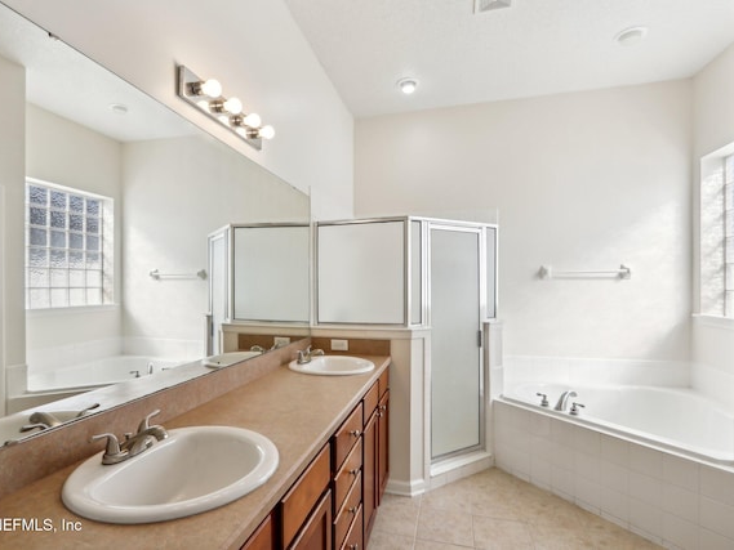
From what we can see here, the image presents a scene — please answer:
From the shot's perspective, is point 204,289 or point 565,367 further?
point 565,367

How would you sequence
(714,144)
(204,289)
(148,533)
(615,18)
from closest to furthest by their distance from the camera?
(148,533), (204,289), (615,18), (714,144)

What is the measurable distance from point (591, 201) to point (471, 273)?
1331mm

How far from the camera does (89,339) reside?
106 centimetres

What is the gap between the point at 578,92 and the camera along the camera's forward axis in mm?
3326

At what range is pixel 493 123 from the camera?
3.48 metres

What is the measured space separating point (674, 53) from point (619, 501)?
2.99m

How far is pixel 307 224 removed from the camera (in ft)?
8.41

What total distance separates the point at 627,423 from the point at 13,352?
3732 millimetres

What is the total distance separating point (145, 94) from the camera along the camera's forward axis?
1.20m

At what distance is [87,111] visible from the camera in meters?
1.02

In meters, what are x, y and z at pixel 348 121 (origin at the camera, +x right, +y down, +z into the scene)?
(-0.17, -1.43, 3.60)

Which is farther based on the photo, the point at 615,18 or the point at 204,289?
the point at 615,18

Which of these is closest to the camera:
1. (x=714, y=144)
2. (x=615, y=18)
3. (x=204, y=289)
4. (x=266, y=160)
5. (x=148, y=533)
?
(x=148, y=533)

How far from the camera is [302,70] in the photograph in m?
2.50

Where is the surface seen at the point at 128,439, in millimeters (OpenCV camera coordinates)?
(-616, 425, 968)

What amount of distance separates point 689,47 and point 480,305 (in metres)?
2.27

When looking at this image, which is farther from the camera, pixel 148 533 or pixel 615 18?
pixel 615 18

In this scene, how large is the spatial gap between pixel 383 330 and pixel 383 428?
1.93 ft

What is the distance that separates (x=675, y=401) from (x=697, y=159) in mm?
1870

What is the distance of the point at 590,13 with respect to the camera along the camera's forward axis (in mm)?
2368

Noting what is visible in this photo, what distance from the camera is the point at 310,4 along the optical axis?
2.25 metres

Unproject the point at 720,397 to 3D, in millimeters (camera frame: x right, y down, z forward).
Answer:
(2503, 870, 2837)
